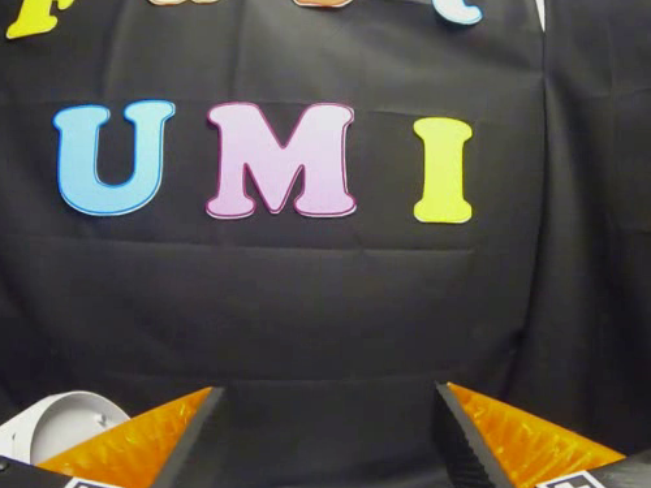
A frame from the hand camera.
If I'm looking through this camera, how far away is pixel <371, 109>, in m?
1.021 m
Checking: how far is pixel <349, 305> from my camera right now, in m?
1.017 m
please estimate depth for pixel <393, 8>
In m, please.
1.016 m
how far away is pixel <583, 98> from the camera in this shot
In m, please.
0.957 m
